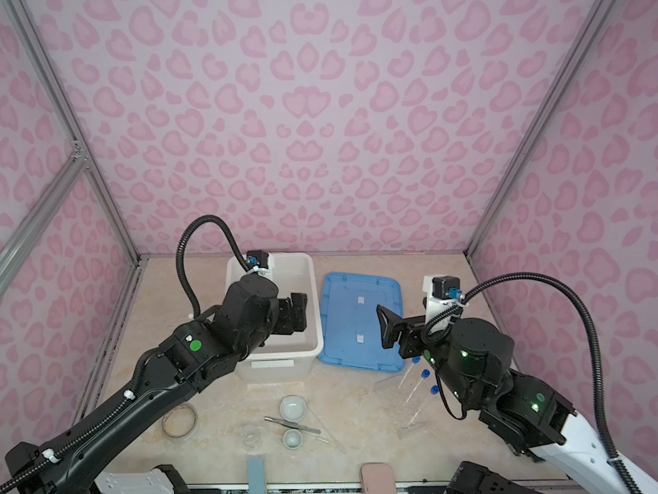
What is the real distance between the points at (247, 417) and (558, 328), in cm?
81.8
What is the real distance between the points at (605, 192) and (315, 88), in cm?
68.5
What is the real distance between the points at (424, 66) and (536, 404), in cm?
76.8
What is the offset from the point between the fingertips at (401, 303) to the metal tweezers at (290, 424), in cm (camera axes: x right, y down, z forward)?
-20.3, 30.4, 20.3
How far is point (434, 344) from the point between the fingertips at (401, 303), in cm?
12.6
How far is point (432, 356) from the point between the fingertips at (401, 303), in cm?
13.8
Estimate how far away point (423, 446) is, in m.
0.833
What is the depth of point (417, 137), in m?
0.955
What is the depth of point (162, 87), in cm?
85.9
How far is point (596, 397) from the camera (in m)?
0.448
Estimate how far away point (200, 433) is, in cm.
85.4
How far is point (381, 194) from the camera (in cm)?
108.9
